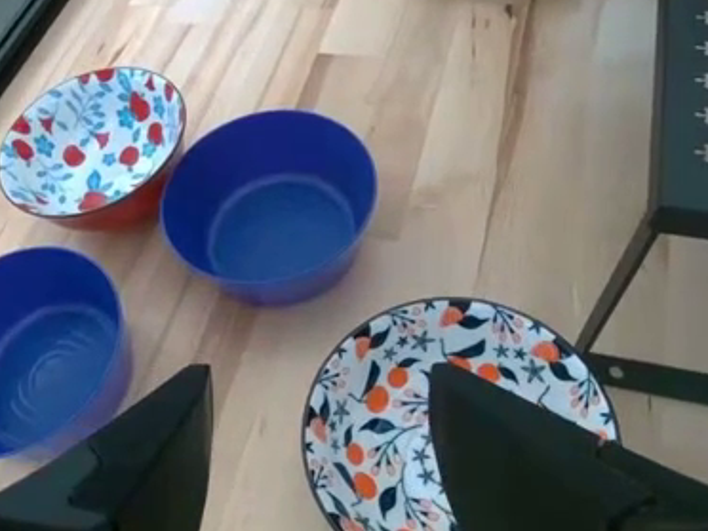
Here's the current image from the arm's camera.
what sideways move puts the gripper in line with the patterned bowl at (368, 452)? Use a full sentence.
I need to move sideways to line up with the patterned bowl at (368, 452), and the move is 3.4 cm right.
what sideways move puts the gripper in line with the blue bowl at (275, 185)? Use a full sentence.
I need to move sideways to line up with the blue bowl at (275, 185), and the move is 0.8 cm left.
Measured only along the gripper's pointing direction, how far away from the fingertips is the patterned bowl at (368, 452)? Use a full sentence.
The approach-axis offset between the TCP and the patterned bowl at (368, 452) is 14.3 cm.
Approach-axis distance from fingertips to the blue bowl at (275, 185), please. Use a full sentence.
For the fingertips to be even with the blue bowl at (275, 185), the arm must advance 29.3 cm.
